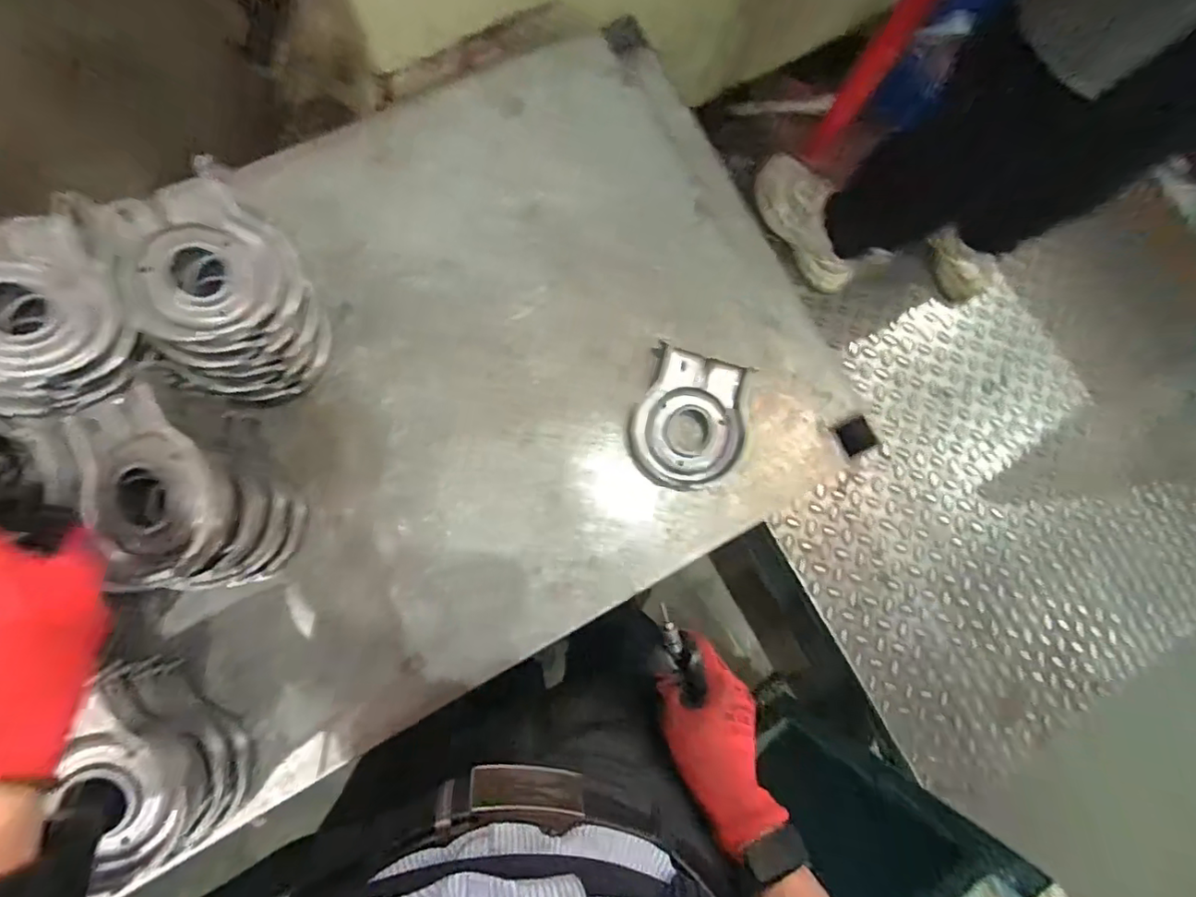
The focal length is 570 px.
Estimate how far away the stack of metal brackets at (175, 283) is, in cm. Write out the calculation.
Endpoints: (53, 202), (320, 372)
Physical span ≈ 24.6 cm
Span in pixels = √((320 − 53)² + (372 − 202)²) = 317 px
Distance from the camera = focal length × physical span / span in pixels = 570 × 24.6 / 317 = 44.2 cm
